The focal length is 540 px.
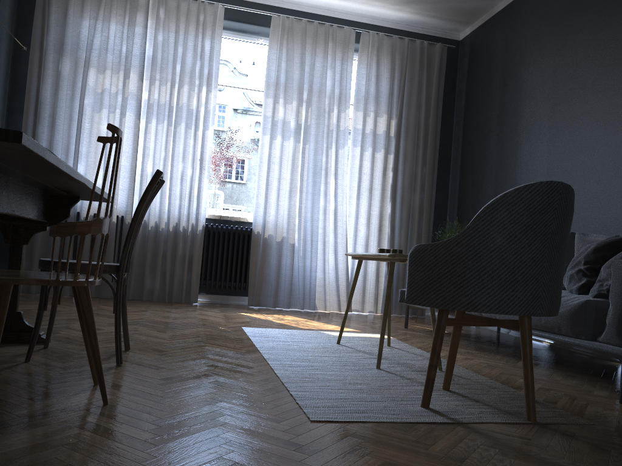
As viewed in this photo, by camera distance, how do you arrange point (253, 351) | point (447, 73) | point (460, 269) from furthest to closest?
point (447, 73)
point (253, 351)
point (460, 269)

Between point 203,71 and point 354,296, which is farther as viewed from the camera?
point 354,296

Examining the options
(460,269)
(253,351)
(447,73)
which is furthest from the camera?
(447,73)

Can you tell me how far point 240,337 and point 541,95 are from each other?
3.07 m

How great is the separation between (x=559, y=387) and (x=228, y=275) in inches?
126

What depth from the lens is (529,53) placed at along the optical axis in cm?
452

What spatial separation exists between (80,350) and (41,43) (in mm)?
3381

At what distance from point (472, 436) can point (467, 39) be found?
4.95 metres

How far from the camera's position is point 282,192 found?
507 centimetres

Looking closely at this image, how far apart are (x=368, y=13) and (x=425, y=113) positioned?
116cm

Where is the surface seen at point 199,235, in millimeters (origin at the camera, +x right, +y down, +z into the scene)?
(-1014, -53, 4900)

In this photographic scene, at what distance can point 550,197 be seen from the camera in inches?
69.8

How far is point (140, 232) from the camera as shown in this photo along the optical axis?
4.77 meters

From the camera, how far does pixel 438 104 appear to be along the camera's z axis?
5.50 m

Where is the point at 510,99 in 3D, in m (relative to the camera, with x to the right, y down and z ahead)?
(1.76, -1.25, 4.74)

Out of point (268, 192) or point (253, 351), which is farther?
point (268, 192)

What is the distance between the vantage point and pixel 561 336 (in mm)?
2523

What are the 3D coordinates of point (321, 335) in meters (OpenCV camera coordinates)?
(0.07, 0.61, 3.49)

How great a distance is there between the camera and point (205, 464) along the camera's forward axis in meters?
1.23

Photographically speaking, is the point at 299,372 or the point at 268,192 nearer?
the point at 299,372

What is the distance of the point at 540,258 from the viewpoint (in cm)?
180

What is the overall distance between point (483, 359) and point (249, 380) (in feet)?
5.07

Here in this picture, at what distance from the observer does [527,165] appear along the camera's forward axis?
14.5 ft
